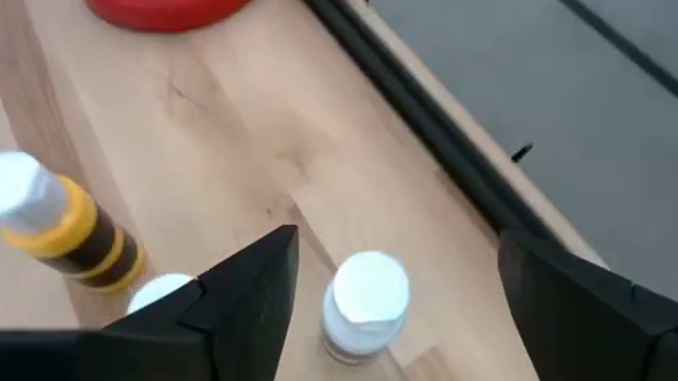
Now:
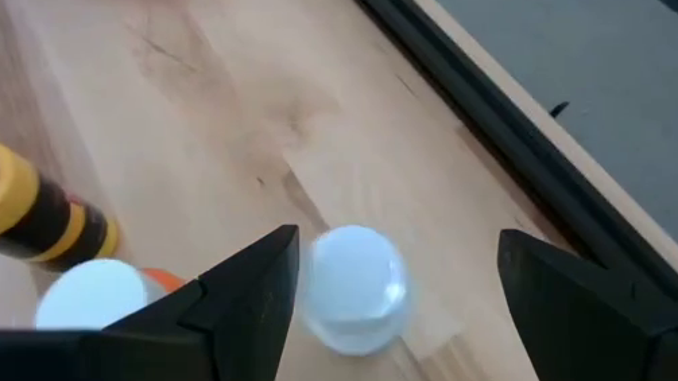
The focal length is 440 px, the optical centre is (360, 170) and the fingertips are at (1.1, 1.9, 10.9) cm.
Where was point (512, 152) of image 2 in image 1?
[481, 192]
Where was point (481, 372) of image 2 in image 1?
[455, 378]
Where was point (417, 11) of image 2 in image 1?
[401, 68]
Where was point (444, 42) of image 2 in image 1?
[424, 97]
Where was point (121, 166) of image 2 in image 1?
[147, 196]
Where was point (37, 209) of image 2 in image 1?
[94, 234]
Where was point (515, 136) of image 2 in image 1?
[483, 180]
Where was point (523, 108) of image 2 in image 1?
[489, 156]
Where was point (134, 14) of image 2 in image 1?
[158, 62]
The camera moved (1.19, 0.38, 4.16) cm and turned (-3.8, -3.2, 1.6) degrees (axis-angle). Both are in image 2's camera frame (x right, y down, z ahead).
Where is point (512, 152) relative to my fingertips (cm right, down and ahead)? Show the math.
In image 1: (481, 192)
Lens distortion: small
With the camera's turn undone = (481, 192) rotated by (3.8, 3.2, -1.6) degrees = (508, 159)
Disparity in y = 159 - 152 = 7 px, too small to triangulate
Estimated depth: about 22.4 cm
Right of the camera = (x - centre x) * depth / focal length = (512 - 360) * 22.4 / 440 = 7.7 cm
Down from the camera = (y - centre y) * depth / focal length = (152 - 170) * 22.4 / 440 = -0.9 cm
From the fingertips = (right, down, depth) - fingertips = (7.7, -0.9, 22.4) - (1.1, 1.9, 10.9) = (6.6, -2.8, 11.5) cm
Is that point where the fingertips would close? no
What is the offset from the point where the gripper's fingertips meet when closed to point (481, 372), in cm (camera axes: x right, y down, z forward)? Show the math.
In image 1: (455, 378)
Lens distortion: small
With the camera's turn undone = (455, 378) rotated by (3.8, 3.2, -1.6) degrees = (483, 343)
Disparity in y = 343 - 372 = -29 px
Pixels from centre = 343 - 170 = 173 px
Depth = (focal length * move down - pixels from centre * move ahead) / disparity = (440 * 0.38 - 173 * 4.16) / (-29) = (167.2 - 719.68) / (-29) = -552.48 / (-29) = 19.1 cm
Right of the camera = (x - centre x) * depth / focal length = (481 - 360) * 19.1 / 440 = 5.3 cm
Down from the camera = (y - centre y) * depth / focal length = (372 - 170) * 19.1 / 440 = 8.8 cm
From the fingertips = (right, down, depth) - fingertips = (5.3, 8.8, 19.1) - (1.1, 1.9, 10.9) = (4.2, 6.9, 8.2) cm
Is that point where the fingertips would close? no
